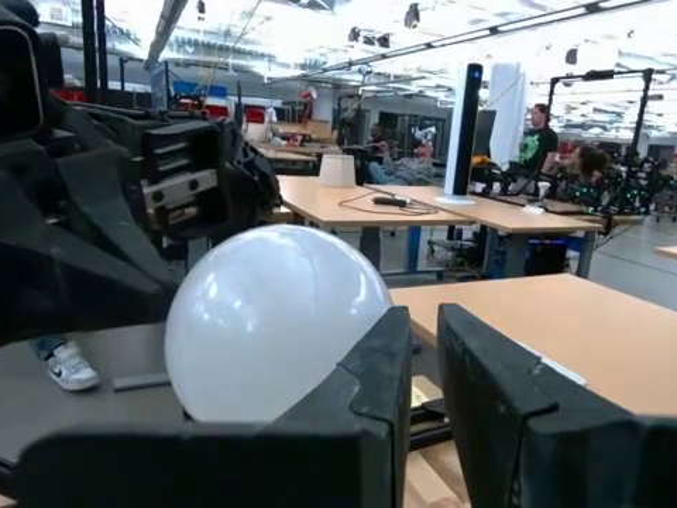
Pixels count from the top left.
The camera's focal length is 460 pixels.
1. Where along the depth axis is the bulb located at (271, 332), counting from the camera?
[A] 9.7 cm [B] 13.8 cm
A
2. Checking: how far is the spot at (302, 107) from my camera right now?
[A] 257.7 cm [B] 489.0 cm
B
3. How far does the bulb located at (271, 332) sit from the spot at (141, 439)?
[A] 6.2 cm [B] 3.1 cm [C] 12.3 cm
A
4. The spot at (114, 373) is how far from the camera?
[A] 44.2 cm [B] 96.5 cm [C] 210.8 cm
C
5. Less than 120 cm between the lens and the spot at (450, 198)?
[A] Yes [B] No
B
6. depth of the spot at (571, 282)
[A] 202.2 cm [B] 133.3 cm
B
